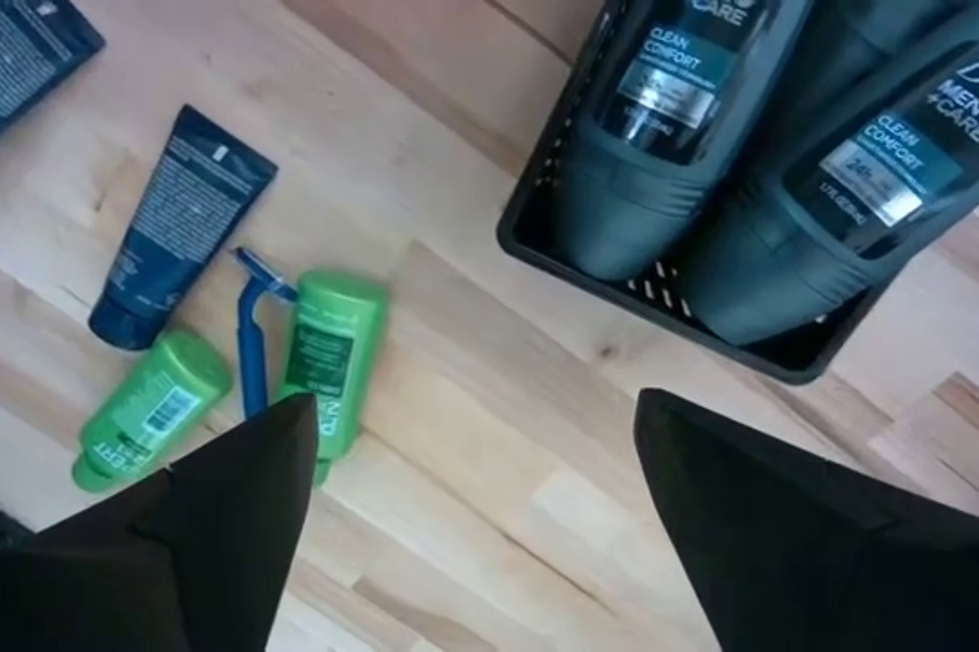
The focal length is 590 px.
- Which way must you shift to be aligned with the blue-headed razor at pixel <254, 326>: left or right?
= left
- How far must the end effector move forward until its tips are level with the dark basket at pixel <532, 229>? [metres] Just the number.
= 0.089
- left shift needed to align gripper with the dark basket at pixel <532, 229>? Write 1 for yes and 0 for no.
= 0
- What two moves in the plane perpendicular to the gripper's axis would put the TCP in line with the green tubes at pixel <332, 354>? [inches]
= 2.0 left / 1.6 down
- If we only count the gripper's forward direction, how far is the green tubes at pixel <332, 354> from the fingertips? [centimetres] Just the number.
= 12.4
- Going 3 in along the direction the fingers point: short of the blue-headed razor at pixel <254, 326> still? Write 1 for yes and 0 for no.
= 1
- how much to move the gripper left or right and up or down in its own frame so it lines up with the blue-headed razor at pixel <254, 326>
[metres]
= 0.086 left / 0.033 down
